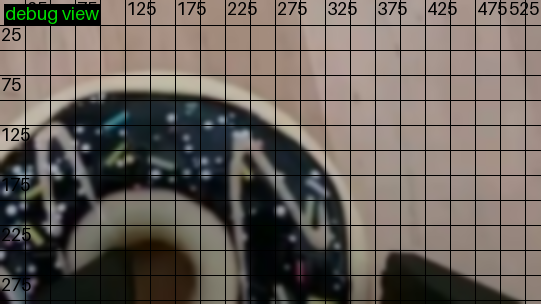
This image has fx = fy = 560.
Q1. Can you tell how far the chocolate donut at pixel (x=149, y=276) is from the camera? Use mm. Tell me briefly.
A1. Its depth is about 98 mm.

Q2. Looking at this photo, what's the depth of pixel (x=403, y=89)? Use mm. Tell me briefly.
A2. 132 mm, roughly.

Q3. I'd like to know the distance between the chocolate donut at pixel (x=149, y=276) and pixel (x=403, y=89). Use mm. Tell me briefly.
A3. Close to 72 mm.

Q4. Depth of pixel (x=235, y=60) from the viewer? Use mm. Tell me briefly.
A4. Around 129 mm.

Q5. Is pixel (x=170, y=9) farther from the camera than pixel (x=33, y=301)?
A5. yes

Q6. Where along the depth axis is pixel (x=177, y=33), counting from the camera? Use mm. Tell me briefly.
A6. Looks like 130 mm.

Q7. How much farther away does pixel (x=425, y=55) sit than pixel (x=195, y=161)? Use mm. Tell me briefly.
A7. About 39 mm.

